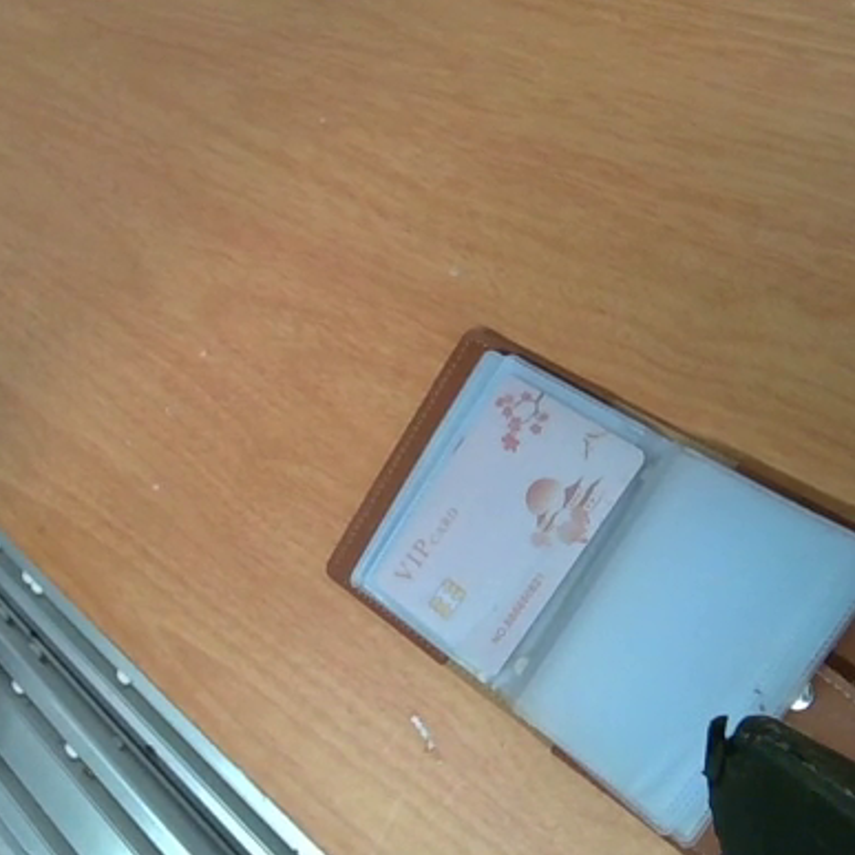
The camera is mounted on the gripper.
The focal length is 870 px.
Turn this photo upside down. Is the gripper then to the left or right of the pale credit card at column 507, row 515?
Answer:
Right.
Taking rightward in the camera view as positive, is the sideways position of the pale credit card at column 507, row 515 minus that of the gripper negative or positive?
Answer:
Positive.
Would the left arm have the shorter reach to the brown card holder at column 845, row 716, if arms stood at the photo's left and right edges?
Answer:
No.
